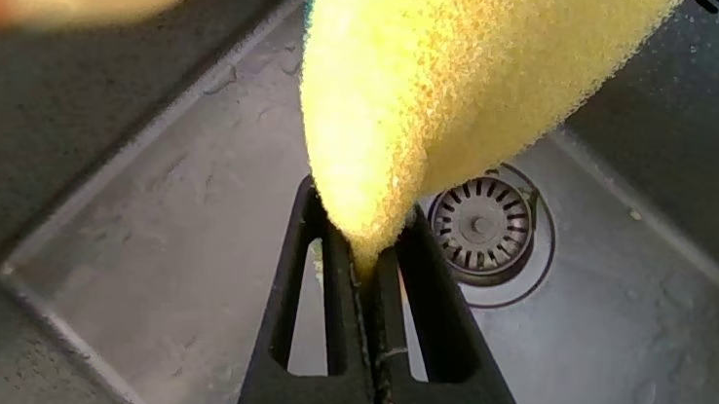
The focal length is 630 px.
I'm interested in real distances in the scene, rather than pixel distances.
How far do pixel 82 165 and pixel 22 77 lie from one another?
0.413 feet

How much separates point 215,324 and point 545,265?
0.857 ft

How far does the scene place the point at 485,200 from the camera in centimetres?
51.9

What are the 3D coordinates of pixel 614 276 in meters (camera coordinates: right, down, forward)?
(0.199, 0.060, 0.518)

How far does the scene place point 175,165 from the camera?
1.511 feet

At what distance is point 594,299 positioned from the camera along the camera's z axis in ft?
1.675

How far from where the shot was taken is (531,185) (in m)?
0.528

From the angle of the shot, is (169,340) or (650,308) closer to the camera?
(169,340)

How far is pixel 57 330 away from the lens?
0.412m

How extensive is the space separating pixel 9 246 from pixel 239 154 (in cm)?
17.7

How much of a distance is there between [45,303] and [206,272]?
0.113m

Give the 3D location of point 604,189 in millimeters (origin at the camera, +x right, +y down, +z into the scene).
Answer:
(197, -10, 534)

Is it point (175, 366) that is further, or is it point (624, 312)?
point (624, 312)

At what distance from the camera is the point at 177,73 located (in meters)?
0.449

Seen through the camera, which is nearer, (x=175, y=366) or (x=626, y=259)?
(x=175, y=366)

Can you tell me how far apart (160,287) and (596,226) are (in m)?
0.346

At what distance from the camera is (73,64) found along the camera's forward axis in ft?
1.111

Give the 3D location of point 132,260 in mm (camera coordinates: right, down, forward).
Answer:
(-163, 42, 436)

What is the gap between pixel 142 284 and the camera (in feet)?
1.421

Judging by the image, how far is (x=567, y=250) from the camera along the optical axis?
518 mm

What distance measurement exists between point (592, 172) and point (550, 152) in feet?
0.121
